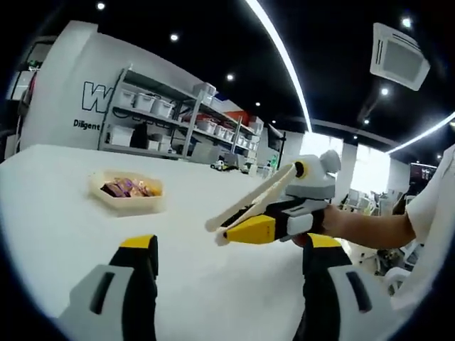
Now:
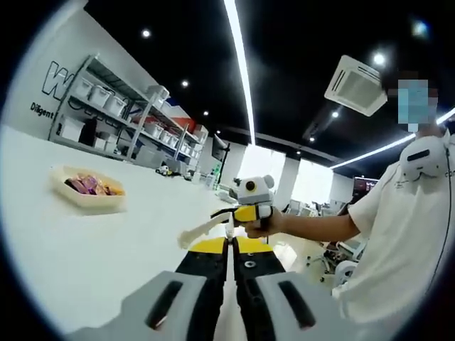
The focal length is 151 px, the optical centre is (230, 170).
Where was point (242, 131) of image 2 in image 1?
[298, 119]
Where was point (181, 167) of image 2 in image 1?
[239, 160]
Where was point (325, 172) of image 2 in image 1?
[383, 157]
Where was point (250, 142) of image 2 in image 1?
[307, 129]
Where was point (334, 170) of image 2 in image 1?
[390, 155]
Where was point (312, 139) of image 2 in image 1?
[367, 122]
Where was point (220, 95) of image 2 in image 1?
[268, 84]
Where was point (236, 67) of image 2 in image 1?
[277, 54]
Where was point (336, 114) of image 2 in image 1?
[385, 90]
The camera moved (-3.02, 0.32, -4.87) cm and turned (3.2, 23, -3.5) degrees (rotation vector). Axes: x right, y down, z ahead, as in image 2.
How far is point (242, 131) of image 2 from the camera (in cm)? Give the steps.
In image 1: (298, 119)
Lens distortion: too large to triangulate
Estimated depth ≈ 542.3 cm
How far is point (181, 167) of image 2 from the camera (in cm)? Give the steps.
In image 1: (239, 160)
Lens distortion: small
Corrected for the turn = (239, 160) rotated by (-3.2, -23, 3.5) degrees = (177, 167)
Disparity in x = 177 - 181 = -4 px, too small to triangulate
Estimated depth ≈ 302.3 cm
